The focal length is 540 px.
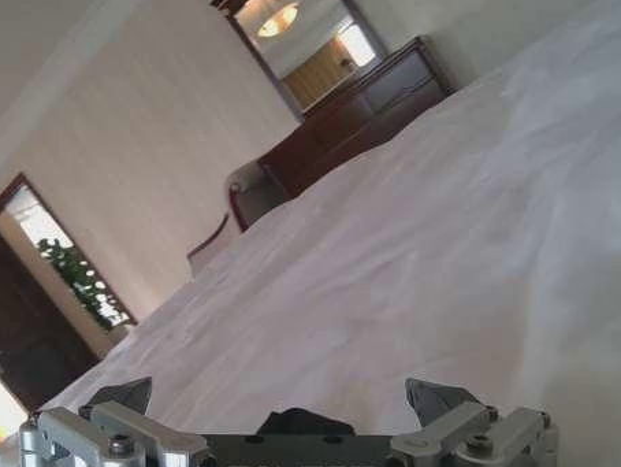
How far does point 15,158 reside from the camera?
176.53 inches

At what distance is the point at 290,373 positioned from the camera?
1.176 ft

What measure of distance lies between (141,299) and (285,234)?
3.918 metres

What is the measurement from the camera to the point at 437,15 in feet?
10.737

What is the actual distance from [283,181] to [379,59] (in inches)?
36.94

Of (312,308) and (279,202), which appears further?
(279,202)

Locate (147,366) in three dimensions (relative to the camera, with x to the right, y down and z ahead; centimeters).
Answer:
(-20.2, 16.4, 63.8)

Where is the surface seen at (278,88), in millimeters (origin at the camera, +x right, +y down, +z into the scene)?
(-220, -954, 3598)

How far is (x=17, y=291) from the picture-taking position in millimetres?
4794

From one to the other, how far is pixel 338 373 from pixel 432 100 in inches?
111.91

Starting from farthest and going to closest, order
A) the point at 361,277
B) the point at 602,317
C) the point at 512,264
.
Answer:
1. the point at 361,277
2. the point at 512,264
3. the point at 602,317

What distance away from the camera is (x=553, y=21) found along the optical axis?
3105 mm

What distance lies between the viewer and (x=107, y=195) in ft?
14.204

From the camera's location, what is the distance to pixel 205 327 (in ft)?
2.038

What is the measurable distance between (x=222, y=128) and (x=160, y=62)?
64.8 centimetres

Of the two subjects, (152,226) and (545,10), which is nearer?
(545,10)

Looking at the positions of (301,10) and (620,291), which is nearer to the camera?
(620,291)

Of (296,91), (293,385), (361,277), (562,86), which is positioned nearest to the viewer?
(293,385)

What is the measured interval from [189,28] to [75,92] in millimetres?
1129

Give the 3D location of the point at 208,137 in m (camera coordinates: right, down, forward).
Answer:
(-0.750, -0.698, 3.916)

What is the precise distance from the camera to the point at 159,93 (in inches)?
154.12

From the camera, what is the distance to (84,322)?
5197 millimetres

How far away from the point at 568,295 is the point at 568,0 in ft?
11.056
